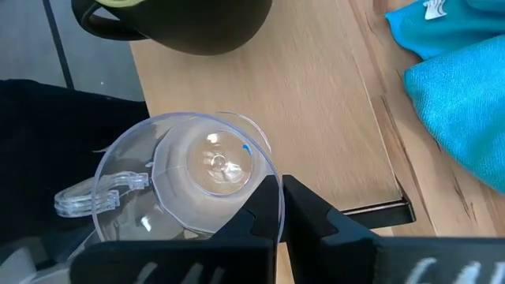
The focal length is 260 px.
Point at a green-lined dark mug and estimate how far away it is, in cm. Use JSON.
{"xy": [200, 27], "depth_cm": 14.7}
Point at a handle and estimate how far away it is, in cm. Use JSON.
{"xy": [102, 27], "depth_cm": 17.6}
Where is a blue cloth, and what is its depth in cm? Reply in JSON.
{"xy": [454, 83], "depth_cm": 26.0}
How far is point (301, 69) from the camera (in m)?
0.20
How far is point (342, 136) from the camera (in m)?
0.19
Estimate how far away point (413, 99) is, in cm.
28.4
